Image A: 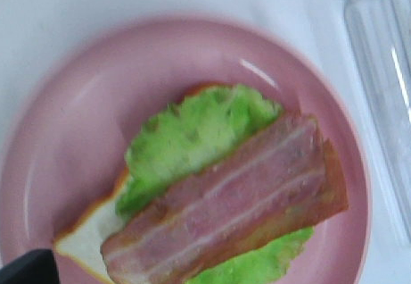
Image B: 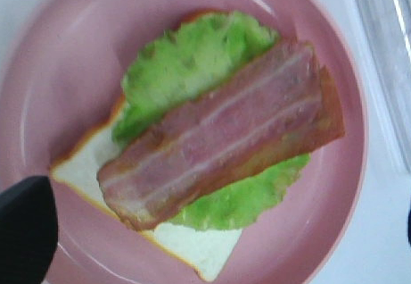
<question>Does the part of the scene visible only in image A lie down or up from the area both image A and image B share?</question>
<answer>up</answer>
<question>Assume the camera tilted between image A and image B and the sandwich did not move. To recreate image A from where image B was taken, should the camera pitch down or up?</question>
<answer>up</answer>
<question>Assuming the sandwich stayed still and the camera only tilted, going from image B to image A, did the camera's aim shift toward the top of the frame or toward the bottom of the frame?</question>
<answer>toward the top of the frame</answer>
